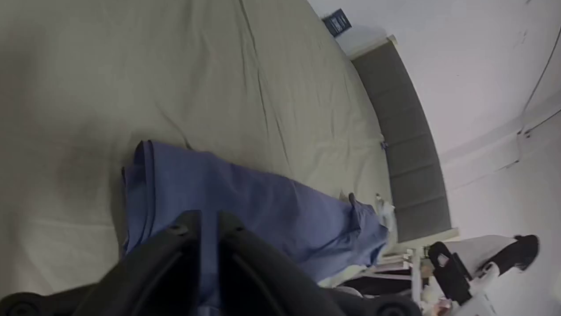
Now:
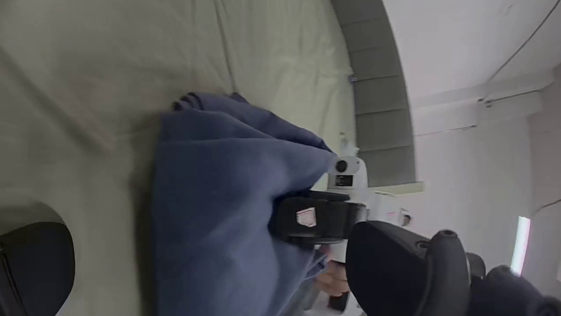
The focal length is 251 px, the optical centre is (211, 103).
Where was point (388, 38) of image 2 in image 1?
[413, 101]
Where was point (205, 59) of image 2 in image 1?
[273, 160]
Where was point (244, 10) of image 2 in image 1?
[290, 123]
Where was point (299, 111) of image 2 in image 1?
[333, 181]
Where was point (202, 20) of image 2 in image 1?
[270, 139]
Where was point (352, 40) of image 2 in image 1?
[381, 109]
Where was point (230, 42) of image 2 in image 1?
[284, 147]
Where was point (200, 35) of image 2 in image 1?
[270, 147]
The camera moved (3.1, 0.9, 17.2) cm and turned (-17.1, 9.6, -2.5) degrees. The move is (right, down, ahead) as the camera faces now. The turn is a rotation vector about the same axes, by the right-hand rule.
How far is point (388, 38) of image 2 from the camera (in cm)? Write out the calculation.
In image 1: (413, 101)
Lens distortion: too large to triangulate
Depth ≈ 99.6 cm
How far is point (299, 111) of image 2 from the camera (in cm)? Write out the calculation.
In image 1: (333, 181)
Lens distortion: too large to triangulate
Depth ≈ 40.2 cm
